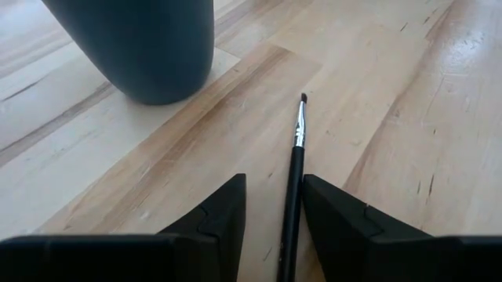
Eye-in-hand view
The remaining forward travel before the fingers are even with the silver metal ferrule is 2.6cm.
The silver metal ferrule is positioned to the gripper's right.
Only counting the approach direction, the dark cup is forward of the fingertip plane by 1.8cm.
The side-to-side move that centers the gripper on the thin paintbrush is 0.7cm to the right.
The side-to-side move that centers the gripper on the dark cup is 5.5cm to the left.
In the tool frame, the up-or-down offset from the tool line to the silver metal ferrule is 1.7cm up.
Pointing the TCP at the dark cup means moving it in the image up.
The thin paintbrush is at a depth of 10.6cm.
